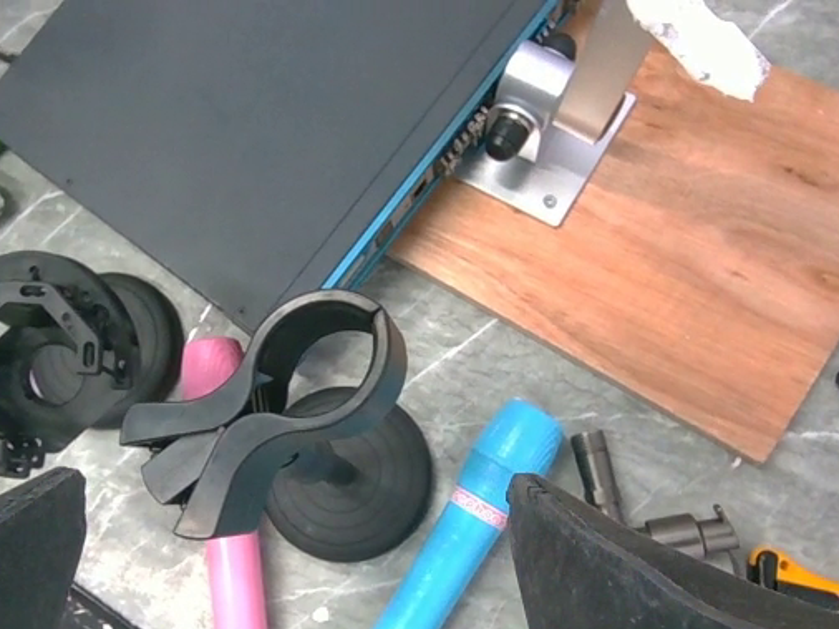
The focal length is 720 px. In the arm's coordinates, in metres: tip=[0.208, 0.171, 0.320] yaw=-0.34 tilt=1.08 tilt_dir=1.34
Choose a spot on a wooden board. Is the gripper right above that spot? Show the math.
Wooden board: pixel (695, 286)
Spot straight below the gripper: (412, 519)
Error right in the picture ≈ 0.173 m
Error up in the picture ≈ 0.135 m
Picture right, in the arm's axes = (cos(yaw), sin(yaw)) = (cos(-0.34), sin(-0.34)) = (0.943, -0.333)
Picture up, in the arm's axes = (-sin(yaw), cos(yaw)) = (0.333, 0.943)
Move = error right × picture right + error up × picture up = 0.173 × (0.943, -0.333) + 0.135 × (0.333, 0.943) = (0.208, 0.070) m
Goal = tip + move = (0.208, 0.171) + (0.208, 0.070) = (0.416, 0.241) m
Length of the move = √(0.208² + 0.070²) = 0.219 m
Lined up (within 0.02 m)? 0.219 ≥ 0.02, so no
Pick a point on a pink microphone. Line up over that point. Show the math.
Pink microphone: pixel (211, 360)
Spot straight below the gripper: (412, 519)
Error right in the picture ≈ -0.118 m
Error up in the picture ≈ 0.097 m
Picture right, in the arm's axes = (cos(yaw), sin(yaw)) = (cos(-0.34), sin(-0.34)) = (0.943, -0.333)
Picture up, in the arm's axes = (-sin(yaw), cos(yaw)) = (0.333, 0.943)
Move = error right × picture right + error up × picture up = -0.118 × (0.943, -0.333) + 0.097 × (0.333, 0.943) = (-0.079, 0.131) m
Goal = tip + move = (0.208, 0.171) + (-0.079, 0.131) = (0.129, 0.302) m
Length of the move = √((-0.079)² + 0.131²) = 0.153 m
Already lined up (within 0.02 m)? 0.153 ≥ 0.02, so no
